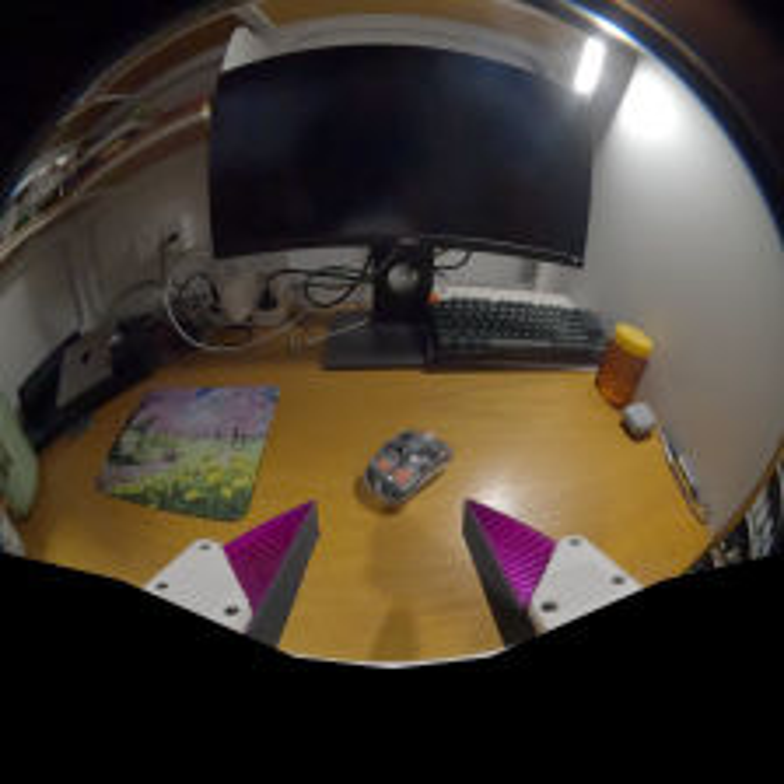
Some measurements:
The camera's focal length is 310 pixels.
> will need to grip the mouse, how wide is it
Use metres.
0.056 meters
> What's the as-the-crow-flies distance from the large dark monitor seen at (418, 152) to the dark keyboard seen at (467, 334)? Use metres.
0.273 meters
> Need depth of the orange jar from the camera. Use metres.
0.370 meters
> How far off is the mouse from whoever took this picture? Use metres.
0.292 meters
